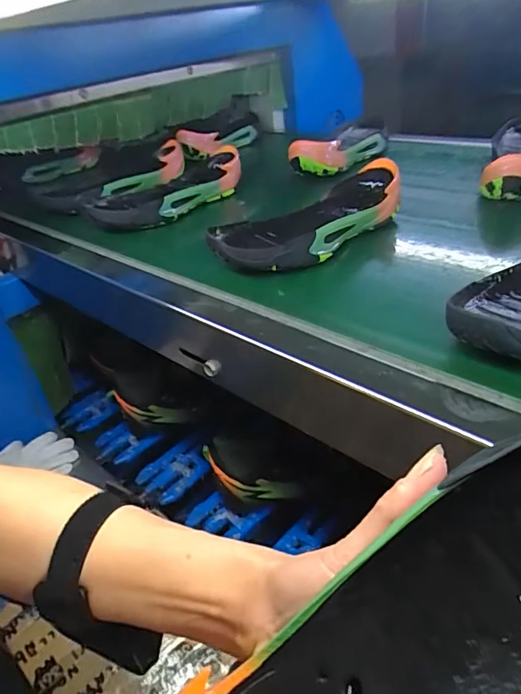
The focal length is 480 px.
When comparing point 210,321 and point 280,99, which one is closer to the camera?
point 210,321

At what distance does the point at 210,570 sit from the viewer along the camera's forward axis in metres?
0.246

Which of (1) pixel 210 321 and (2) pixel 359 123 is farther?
(2) pixel 359 123

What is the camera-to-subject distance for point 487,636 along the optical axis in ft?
0.525

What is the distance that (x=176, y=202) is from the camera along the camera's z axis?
2.255 feet

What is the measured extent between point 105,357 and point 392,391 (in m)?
0.799

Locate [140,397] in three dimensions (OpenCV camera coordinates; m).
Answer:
(-0.223, 0.094, 0.884)

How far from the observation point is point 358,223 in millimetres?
553

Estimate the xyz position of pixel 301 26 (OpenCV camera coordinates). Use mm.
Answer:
(84, -661, 982)

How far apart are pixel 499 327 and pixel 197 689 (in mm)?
264

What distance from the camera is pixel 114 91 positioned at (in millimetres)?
828

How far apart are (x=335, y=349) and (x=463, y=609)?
0.235 meters

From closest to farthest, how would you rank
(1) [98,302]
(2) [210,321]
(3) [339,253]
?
1. (2) [210,321]
2. (3) [339,253]
3. (1) [98,302]

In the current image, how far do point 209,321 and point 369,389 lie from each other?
171mm

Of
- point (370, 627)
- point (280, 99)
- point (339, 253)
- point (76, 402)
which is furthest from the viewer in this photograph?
point (280, 99)

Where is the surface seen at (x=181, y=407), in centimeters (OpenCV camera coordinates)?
(-14.4, 10.9, 86.6)

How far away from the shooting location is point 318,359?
0.375 meters

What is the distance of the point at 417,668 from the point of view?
0.554 ft

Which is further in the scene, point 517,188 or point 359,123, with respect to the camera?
point 359,123

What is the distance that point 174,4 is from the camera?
0.745 m

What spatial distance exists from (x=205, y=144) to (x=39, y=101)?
29.6cm

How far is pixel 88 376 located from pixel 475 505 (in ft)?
3.185

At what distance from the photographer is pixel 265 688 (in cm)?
20.4
